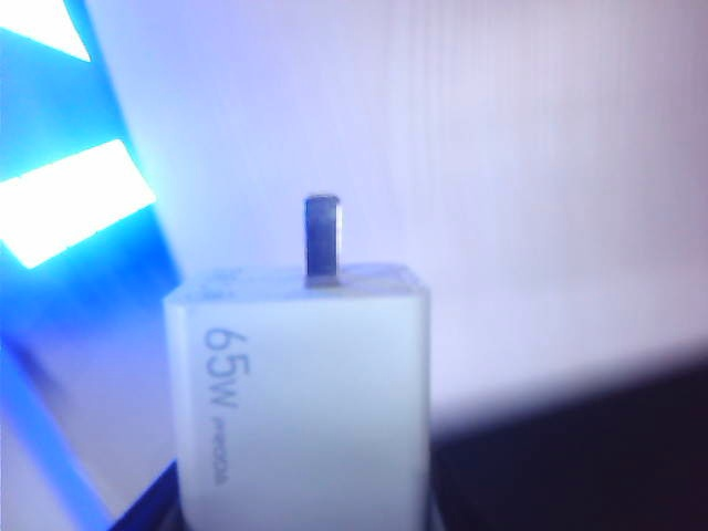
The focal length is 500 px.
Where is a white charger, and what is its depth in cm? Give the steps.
Pixel: (301, 399)
Endpoints: (170, 362), (428, 362)
Span in the image = 428 - 170 = 258 px
Physical span ≈ 3.9 cm
Distance = focal length · physical span / span in the image = 500 · 3.9 / 258 = 7.6 cm
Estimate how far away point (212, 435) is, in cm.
7.7
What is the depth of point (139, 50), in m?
0.19
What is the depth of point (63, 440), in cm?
25.2
